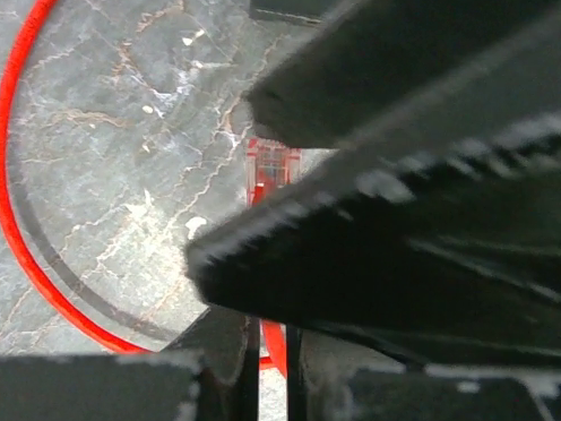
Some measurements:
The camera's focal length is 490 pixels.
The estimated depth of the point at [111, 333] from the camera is 22.0 cm.
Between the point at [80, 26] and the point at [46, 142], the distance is 4.8 cm.
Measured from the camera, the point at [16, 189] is 20.2 cm away.
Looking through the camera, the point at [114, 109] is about 19.8 cm away.
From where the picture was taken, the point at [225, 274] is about 6.9 cm away.
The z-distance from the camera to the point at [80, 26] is 19.0 cm.
